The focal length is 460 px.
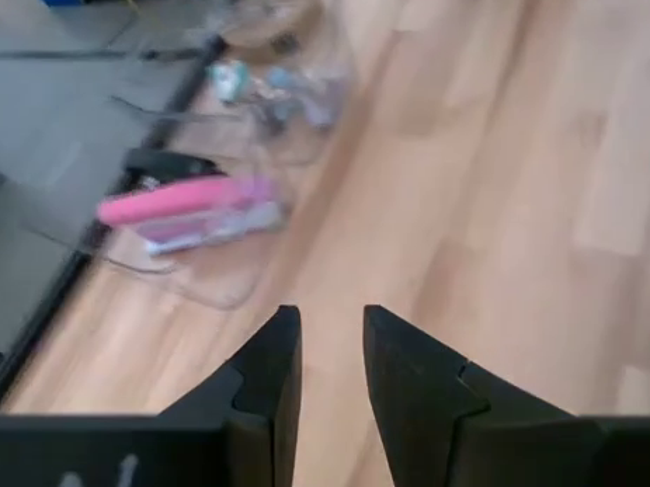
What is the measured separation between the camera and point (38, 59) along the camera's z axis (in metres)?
3.179

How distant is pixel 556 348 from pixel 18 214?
2.683 metres

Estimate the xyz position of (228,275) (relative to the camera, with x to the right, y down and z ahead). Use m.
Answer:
(-0.097, 0.032, 0.450)

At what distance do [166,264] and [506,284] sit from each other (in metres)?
0.338

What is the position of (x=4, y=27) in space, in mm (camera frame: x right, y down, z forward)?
(-2754, -1864, 3713)

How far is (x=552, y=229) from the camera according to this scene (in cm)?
36.8

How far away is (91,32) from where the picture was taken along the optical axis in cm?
308.1

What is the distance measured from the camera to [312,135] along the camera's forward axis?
0.513 m

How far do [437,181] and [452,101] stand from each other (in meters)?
0.101

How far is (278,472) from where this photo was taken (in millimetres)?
71

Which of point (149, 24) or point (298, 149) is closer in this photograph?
point (298, 149)

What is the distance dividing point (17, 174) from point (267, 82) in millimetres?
2569

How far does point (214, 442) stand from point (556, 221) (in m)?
0.387

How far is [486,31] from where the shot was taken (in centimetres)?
51.0

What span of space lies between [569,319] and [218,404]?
328 mm

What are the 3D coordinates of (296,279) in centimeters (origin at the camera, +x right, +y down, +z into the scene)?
(-2.7, 3.4, 42.1)

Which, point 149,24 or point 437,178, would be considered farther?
point 149,24

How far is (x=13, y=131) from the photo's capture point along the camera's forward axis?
2.787m

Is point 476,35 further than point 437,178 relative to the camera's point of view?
Yes

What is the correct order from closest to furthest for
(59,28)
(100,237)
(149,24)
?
1. (100,237)
2. (149,24)
3. (59,28)

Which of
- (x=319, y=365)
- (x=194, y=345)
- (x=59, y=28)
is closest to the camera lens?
(x=319, y=365)

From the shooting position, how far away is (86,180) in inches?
21.82

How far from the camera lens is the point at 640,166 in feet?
1.218
